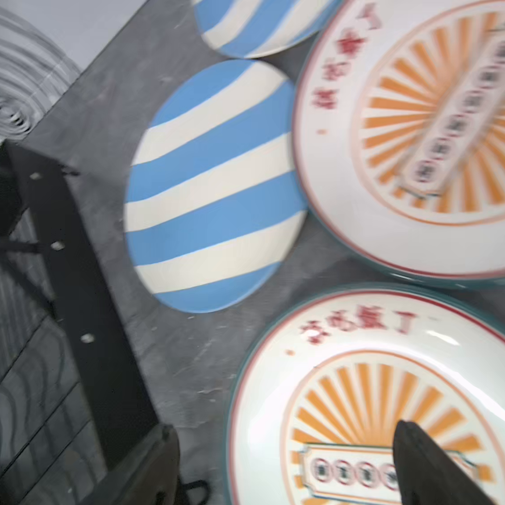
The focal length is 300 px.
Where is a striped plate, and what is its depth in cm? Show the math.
Location: (214, 207)
Edges: (200, 72), (224, 307)
Apparent size = √((224 − 200)² + (307 − 72)²) = 236 px
True size ≈ 20.3 cm
Distance from the camera = focal length × true size / apparent size = 300 × 20.3 / 236 = 25.8 cm
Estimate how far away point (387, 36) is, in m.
0.20
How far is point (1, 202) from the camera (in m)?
0.36
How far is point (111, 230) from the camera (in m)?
0.33
